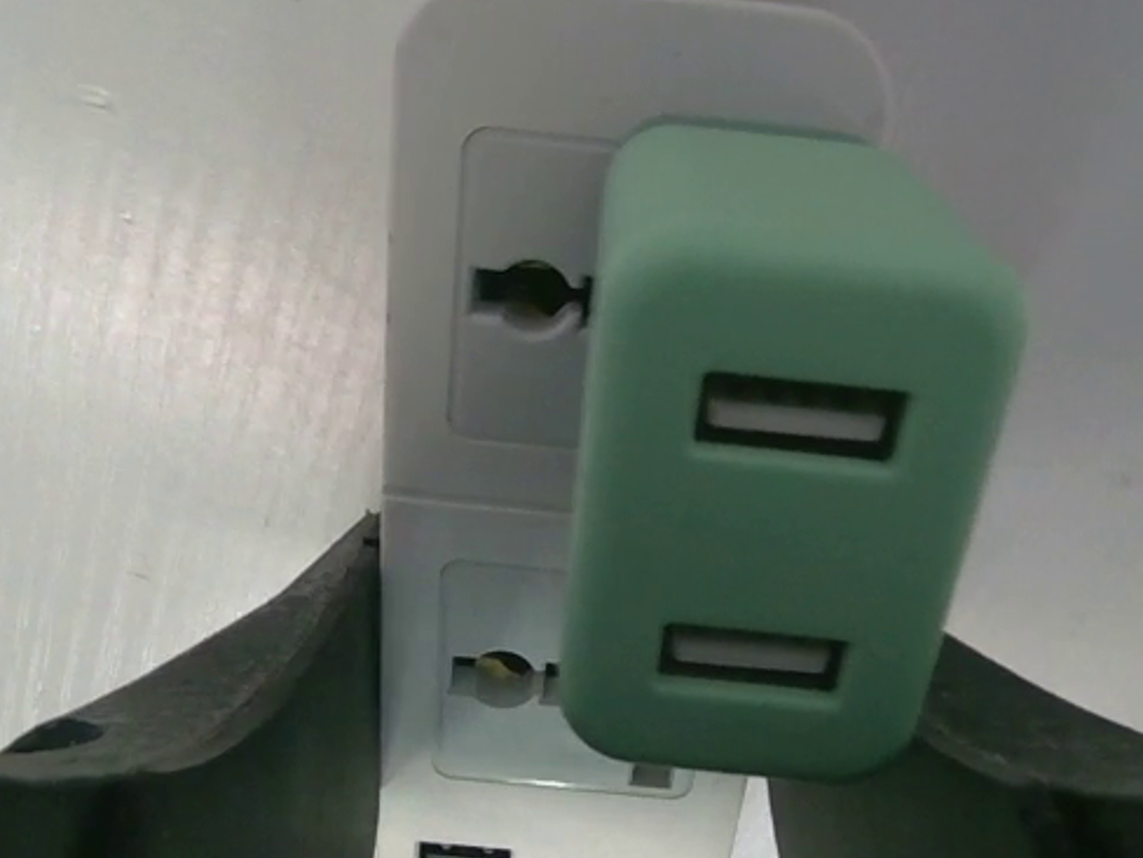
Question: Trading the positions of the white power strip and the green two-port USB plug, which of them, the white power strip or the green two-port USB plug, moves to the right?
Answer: the white power strip

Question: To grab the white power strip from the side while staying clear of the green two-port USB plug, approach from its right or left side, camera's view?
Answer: left

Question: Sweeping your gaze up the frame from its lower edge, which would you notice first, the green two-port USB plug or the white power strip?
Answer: the green two-port USB plug

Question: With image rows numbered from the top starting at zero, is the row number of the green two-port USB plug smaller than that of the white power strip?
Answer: no

